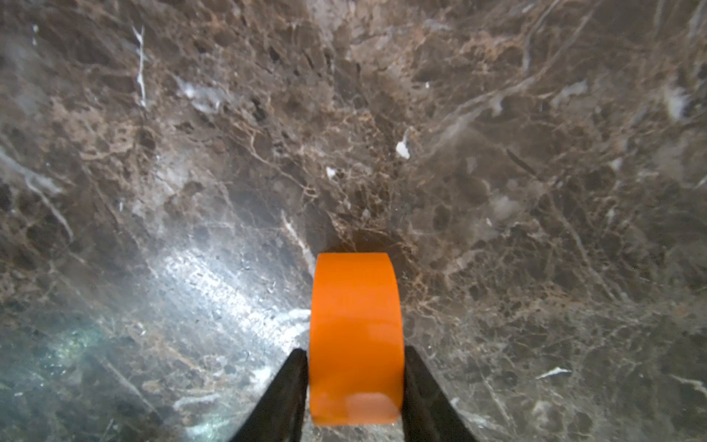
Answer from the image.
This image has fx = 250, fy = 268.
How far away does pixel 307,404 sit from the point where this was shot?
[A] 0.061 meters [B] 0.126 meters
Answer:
[B]
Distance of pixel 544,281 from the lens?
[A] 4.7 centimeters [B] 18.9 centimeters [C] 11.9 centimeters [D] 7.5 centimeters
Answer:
[C]
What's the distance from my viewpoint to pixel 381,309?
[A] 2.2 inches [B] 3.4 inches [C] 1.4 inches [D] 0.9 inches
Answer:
[B]
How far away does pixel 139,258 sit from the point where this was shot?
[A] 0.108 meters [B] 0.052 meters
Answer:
[A]
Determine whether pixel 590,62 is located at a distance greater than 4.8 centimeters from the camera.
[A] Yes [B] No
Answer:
[A]
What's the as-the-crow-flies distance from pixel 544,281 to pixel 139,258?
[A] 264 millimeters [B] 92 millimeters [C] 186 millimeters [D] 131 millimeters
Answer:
[C]
